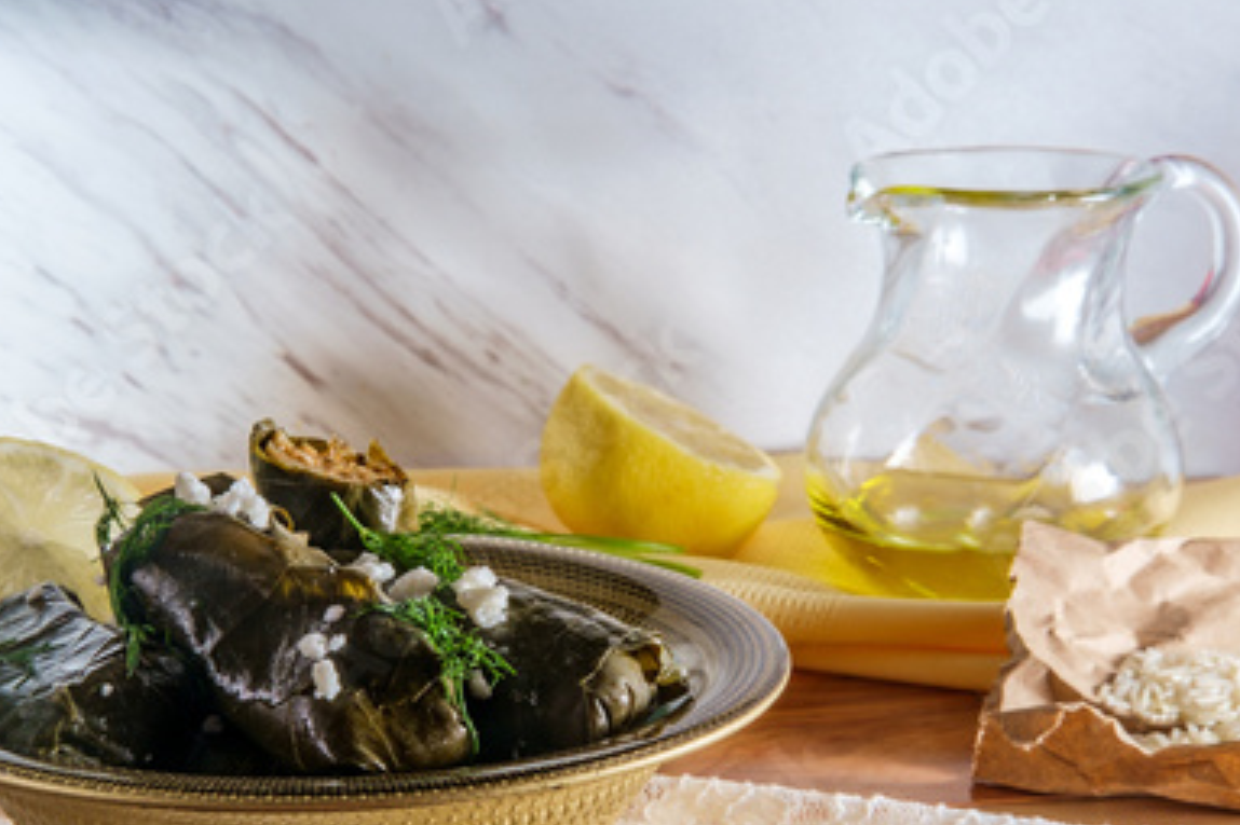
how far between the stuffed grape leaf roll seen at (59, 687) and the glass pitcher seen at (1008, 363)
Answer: 33 centimetres
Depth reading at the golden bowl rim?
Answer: 47 centimetres
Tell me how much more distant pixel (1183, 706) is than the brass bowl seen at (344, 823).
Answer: 17 centimetres
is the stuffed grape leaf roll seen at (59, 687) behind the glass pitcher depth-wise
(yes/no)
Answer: no
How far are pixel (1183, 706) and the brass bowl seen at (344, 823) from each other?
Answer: 25 centimetres
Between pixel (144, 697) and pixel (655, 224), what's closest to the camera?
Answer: pixel (144, 697)
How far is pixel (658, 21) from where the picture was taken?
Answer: 90 centimetres
